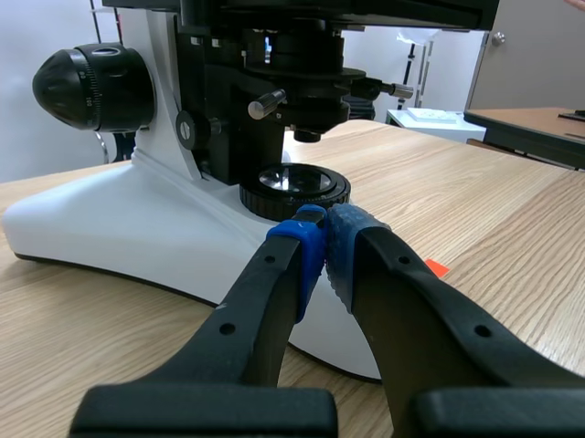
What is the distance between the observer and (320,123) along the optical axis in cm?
18.3

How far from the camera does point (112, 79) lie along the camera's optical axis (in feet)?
0.69

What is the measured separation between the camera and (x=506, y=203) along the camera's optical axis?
16.32 inches

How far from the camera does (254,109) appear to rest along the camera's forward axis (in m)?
0.16

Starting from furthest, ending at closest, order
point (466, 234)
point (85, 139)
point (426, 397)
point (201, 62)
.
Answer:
point (85, 139) → point (466, 234) → point (201, 62) → point (426, 397)

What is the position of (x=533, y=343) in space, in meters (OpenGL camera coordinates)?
(0.148, -0.074, -0.222)

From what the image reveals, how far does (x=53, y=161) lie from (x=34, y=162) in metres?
0.05

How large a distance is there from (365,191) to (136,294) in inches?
10.87

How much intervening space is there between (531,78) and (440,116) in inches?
52.32

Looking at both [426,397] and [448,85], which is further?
[448,85]

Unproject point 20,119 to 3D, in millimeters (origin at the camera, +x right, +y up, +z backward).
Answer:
(-871, 335, -1126)

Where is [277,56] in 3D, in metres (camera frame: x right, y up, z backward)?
(-0.009, 0.080, -0.168)

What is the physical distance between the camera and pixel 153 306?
0.23m

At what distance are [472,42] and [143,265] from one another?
319.0 cm

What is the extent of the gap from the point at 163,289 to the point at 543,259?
31.4 centimetres

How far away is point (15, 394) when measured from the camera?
173 millimetres

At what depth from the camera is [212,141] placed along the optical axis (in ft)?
0.73

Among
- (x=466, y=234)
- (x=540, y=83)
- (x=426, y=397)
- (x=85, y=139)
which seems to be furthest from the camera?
(x=540, y=83)

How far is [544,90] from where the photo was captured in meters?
2.36

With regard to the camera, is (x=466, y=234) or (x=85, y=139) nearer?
(x=466, y=234)

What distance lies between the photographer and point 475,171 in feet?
1.68

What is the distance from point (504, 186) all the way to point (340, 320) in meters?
0.39

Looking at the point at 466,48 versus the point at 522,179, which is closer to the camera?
the point at 522,179
